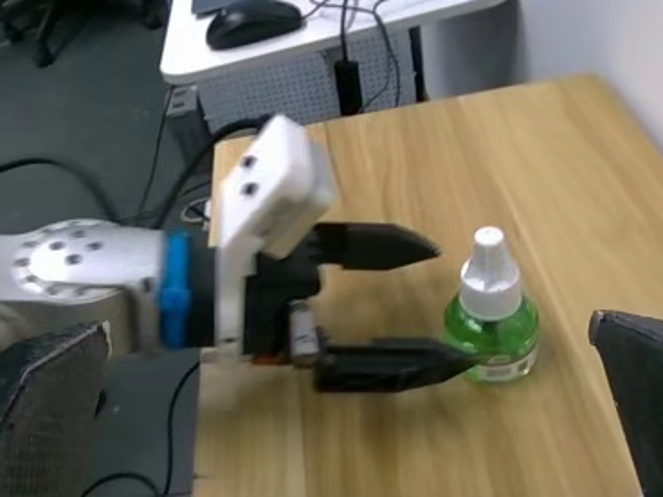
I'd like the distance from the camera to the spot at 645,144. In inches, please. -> About 18.2 in from the camera.
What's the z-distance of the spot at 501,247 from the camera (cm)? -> Its depth is about 31.0 cm.
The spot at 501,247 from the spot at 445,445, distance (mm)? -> The distance is about 92 mm.
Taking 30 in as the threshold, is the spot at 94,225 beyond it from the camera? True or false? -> false
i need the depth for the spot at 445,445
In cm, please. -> The depth is 31.4 cm.
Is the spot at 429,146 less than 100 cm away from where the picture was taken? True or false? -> true
